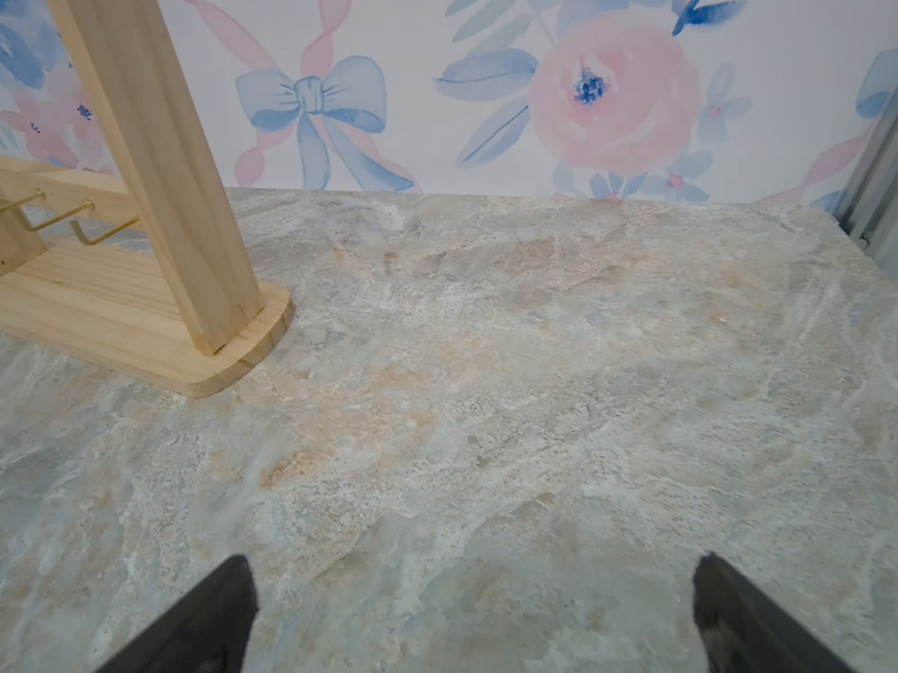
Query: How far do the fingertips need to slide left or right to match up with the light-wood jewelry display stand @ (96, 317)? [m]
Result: The horizontal offset in the image from the tool tip to the light-wood jewelry display stand @ (96, 317) is 0.255 m to the left.
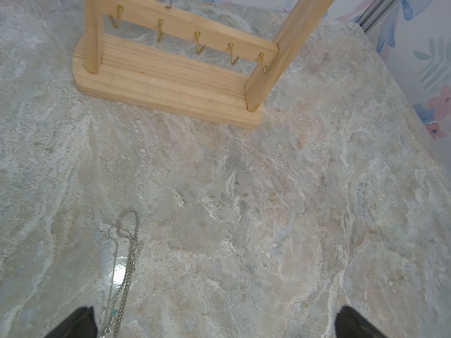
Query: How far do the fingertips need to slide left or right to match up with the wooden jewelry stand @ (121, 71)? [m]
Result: The horizontal offset in the image from the tool tip to the wooden jewelry stand @ (121, 71) is 0.116 m to the left.
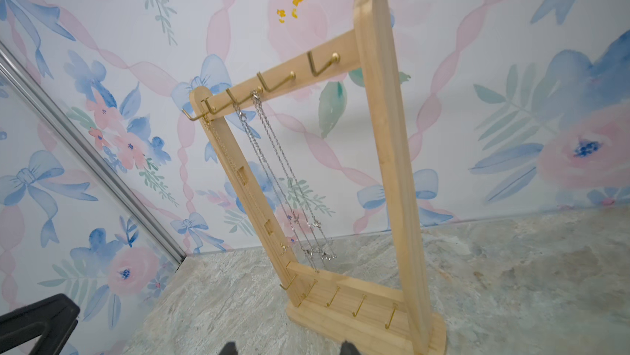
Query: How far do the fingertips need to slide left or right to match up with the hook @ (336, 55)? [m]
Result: The horizontal offset in the image from the tool tip to the hook @ (336, 55) is 0.029 m to the right.
